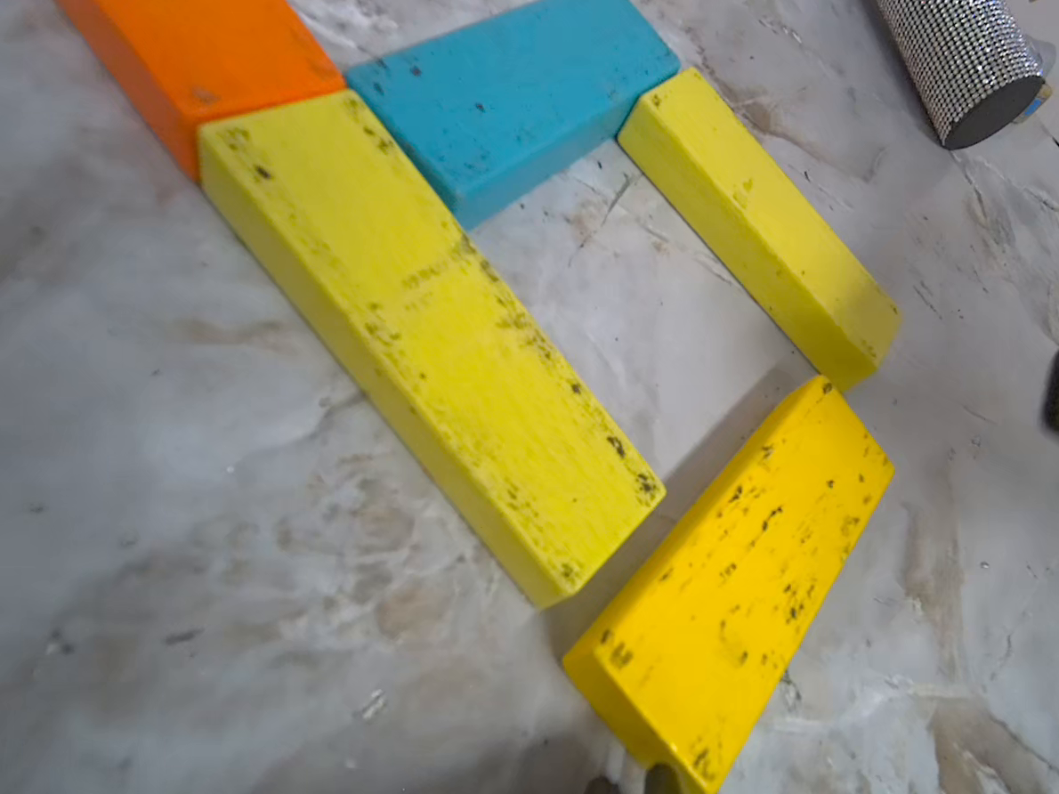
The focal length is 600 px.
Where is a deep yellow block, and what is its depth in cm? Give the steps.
Pixel: (687, 141)
Edge pixels: (647, 93), (878, 366)
Size in pixels = √((878 - 647)² + (366 - 93)²) = 358 px
True size ≈ 8.9 cm
Depth = focal length · true size / size in pixels = 600 · 8.9 / 358 = 14.9 cm
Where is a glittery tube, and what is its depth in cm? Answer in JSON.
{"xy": [972, 66], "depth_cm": 24.6}
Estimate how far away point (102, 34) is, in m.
0.094
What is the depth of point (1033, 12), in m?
0.397
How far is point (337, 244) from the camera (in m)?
0.095
